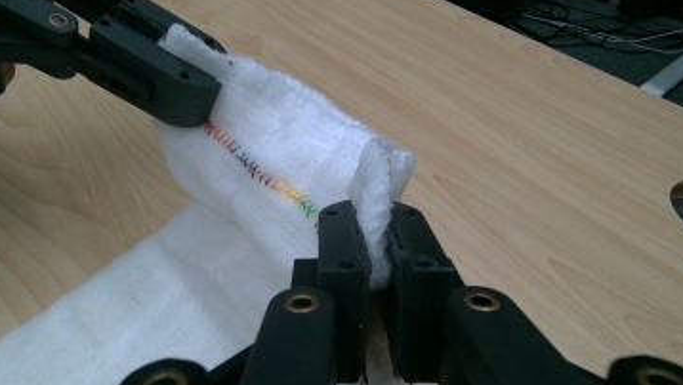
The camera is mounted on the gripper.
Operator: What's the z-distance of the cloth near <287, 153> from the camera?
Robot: Around 11.6 centimeters.
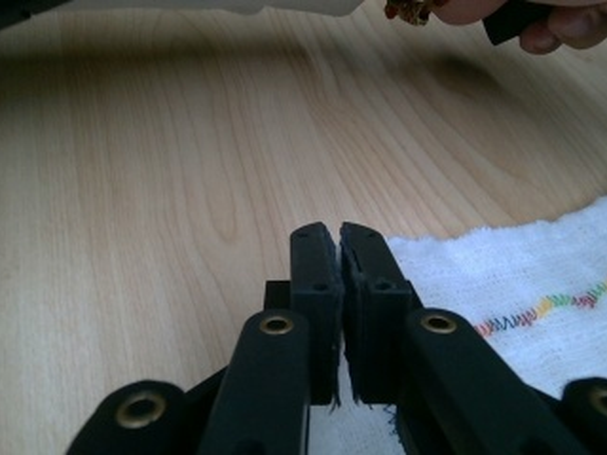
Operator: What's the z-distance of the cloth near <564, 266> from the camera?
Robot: Around 15.9 centimeters.
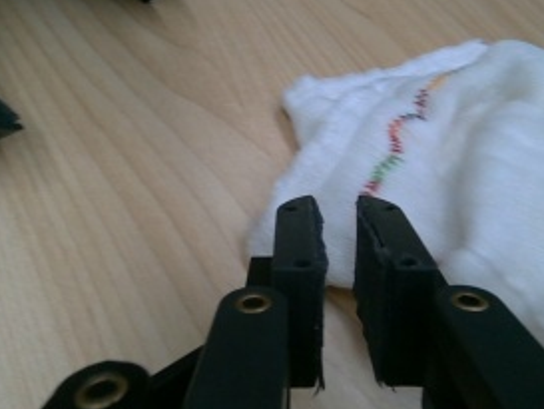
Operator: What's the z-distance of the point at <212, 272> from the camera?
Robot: Around 13.5 centimeters.
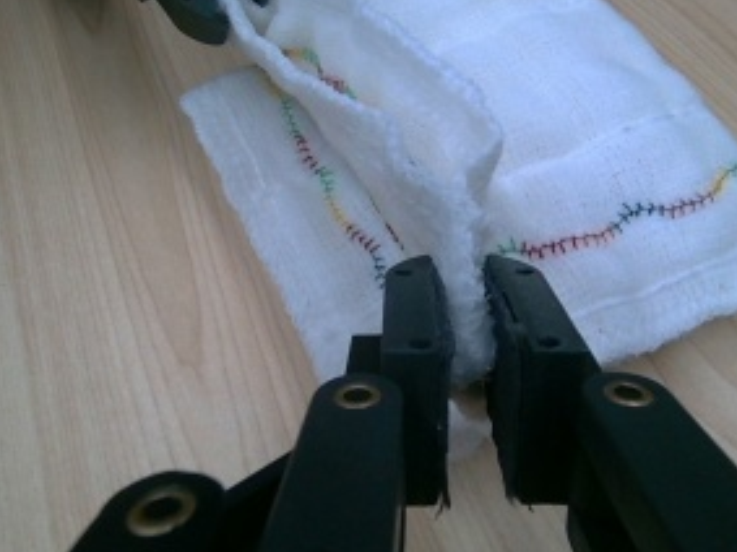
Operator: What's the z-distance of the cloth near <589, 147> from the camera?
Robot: Around 14.0 centimeters.
